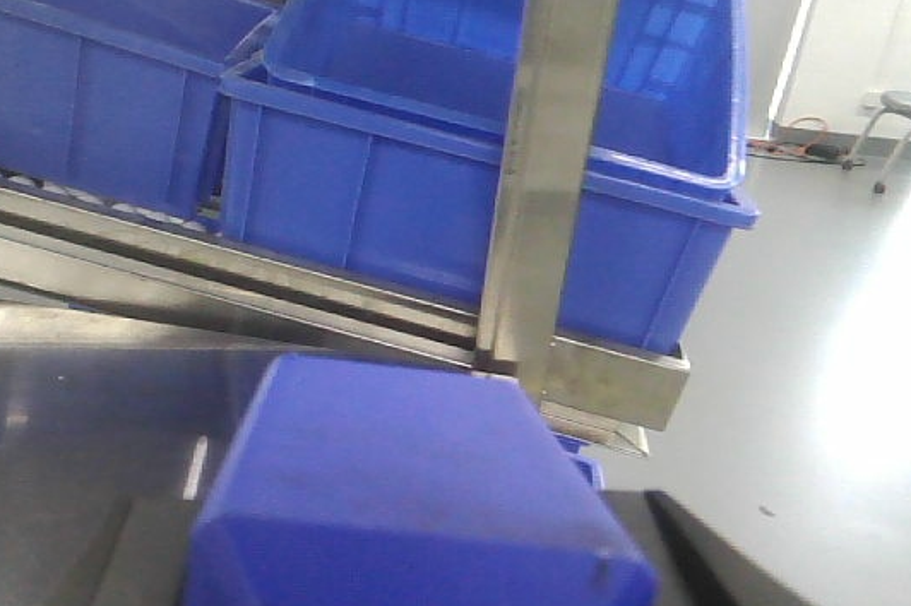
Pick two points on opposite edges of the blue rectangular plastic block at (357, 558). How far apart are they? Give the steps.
Physical size ≈ 4.1 cm
Opposite edges: (190, 558), (644, 558)
Apparent size = 644 - 190 = 454 px
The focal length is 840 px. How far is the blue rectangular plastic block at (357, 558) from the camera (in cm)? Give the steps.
Distance = focal length * physical size / apparent size = 840 * 4.1 / 454 = 7.6 cm
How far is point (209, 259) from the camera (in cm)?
76.4
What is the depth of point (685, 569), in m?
0.094
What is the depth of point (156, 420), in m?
0.592
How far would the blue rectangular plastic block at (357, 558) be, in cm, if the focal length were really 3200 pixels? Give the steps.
Distance = focal length * physical size / apparent size = 3200 * 4.1 / 454 = 28.9 cm
